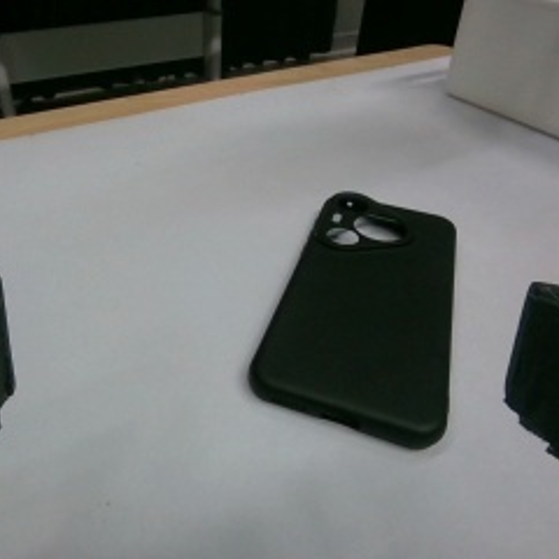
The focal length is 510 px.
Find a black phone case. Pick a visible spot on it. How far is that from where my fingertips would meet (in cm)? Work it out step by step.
Where the fingertips would meet: pixel (255, 313), depth ≈ 11.4 cm
Black phone case: pixel (350, 362), depth ≈ 20.8 cm
Ahead = object depth - fingertip depth = 20.8 - 11.4 = 9.4 cm
Right of the fingertips ≈ 4.7 cm
Down from the fingertips ≈ 2.6 cm
Straight-line distance = sqrt(ahead^2 + right^2 + down^2) = sqrt(9.4^2 + 4.7^2 + 2.6^2) = 10.8 cm
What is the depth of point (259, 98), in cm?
47.2
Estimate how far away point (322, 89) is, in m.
0.494
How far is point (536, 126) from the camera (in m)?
0.420
